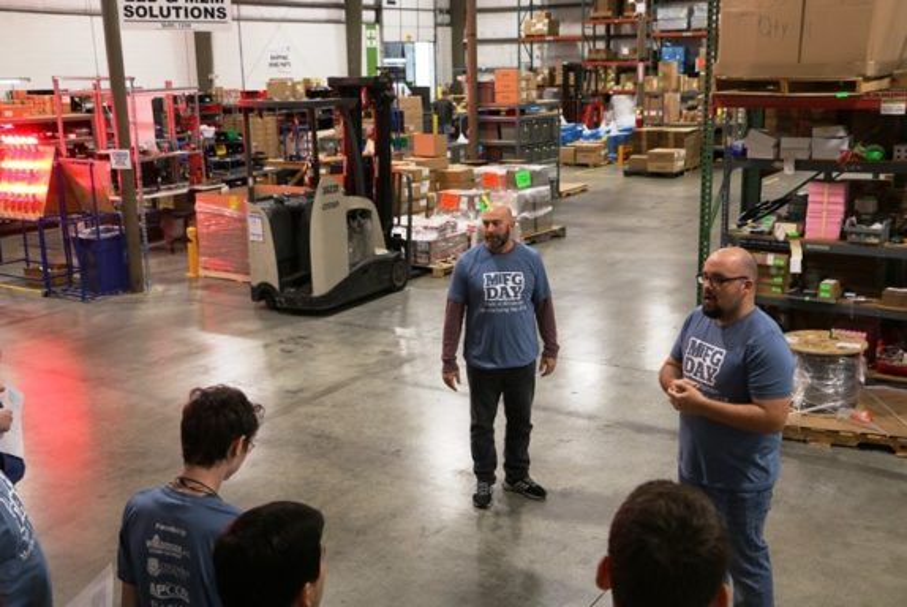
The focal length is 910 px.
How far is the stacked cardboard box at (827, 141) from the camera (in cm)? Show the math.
Opposite edges: (810, 143), (849, 143)
Physical span ~ 28.8 cm
Span in pixels = 849 - 810 = 39 px
Depth = focal length * physical span / span in pixels = 910 * 28.8 / 39 = 672.0 cm
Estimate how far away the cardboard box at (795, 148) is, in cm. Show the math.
Opposite edges: (779, 148), (810, 148)
Physical span ~ 23.9 cm
Span in pixels = 810 - 779 = 31 px
Depth = focal length * physical span / span in pixels = 910 * 23.9 / 31 = 701.6 cm
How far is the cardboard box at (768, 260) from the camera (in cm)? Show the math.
Opposite edges: (752, 255), (788, 257)
Physical span ~ 28.7 cm
Span in pixels = sqrt((788 - 752)**2 + (257 - 255)**2) = 36 px
Depth = focal length * physical span / span in pixels = 910 * 28.7 / 36 = 725.5 cm
